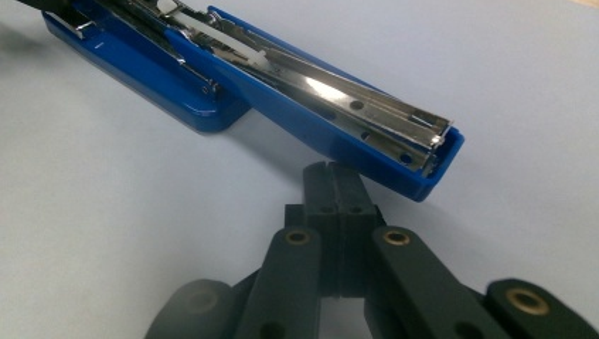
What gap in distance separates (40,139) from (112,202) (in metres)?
0.048

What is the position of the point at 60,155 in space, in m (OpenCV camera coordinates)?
(-0.098, -0.006, 0.125)

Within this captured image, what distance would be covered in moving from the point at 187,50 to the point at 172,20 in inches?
0.71

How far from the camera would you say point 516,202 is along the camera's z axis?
0.121 meters

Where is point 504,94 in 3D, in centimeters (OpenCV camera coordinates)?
(10.3, -3.8, 15.3)

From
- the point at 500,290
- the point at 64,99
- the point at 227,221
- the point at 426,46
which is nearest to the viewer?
the point at 500,290

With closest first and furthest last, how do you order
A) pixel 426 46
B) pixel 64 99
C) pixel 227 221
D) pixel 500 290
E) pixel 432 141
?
pixel 500 290, pixel 432 141, pixel 227 221, pixel 64 99, pixel 426 46

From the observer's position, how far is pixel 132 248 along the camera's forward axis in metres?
0.106

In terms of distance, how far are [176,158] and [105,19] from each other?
0.268 feet

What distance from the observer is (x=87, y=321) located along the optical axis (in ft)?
0.308

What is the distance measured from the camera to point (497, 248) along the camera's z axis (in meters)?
0.110

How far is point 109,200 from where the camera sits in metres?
0.115

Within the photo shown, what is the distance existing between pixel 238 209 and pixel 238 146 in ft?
0.095

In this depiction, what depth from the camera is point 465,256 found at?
108 millimetres

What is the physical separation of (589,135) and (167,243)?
18.7cm

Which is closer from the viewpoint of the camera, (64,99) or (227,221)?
(227,221)

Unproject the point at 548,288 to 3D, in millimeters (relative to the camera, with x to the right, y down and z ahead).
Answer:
(84, 40, 104)

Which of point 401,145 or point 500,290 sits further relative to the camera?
point 401,145

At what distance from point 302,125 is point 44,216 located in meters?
0.099

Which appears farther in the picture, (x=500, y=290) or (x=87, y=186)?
(x=87, y=186)

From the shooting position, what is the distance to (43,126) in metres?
0.133

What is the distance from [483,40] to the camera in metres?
0.177

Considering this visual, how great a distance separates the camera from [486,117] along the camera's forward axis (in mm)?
145
